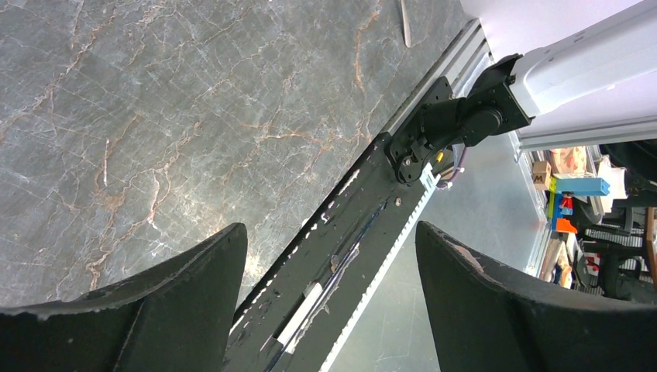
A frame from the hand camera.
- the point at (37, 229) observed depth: 211 millimetres.
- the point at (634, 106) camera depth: 599 millimetres.
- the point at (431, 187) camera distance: 508 millimetres.
